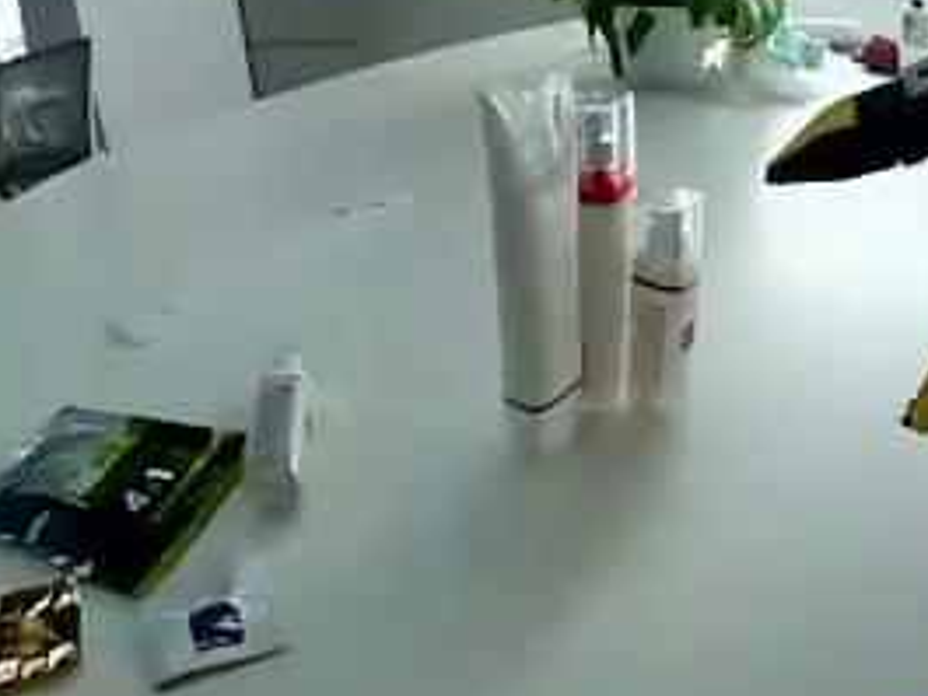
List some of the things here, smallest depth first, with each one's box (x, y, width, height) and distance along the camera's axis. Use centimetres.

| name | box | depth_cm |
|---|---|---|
| white squeeze tube | [480, 80, 101, 375] | 27.4 |
| small white packet | [144, 591, 143, 102] | 29.2 |
| white squeeze tube | [571, 87, 66, 322] | 31.2 |
| small white tube | [245, 353, 67, 158] | 36.8 |

